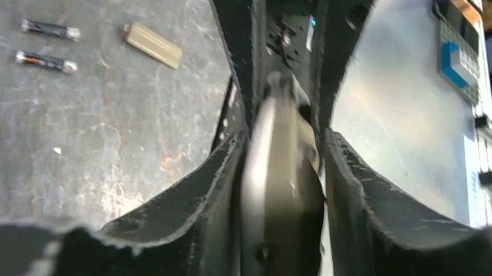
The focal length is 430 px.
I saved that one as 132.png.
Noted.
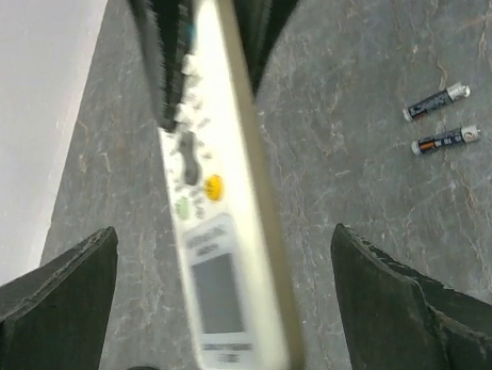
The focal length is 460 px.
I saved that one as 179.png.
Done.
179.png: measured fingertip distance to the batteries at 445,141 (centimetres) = 21.5
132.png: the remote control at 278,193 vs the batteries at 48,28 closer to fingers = remote control
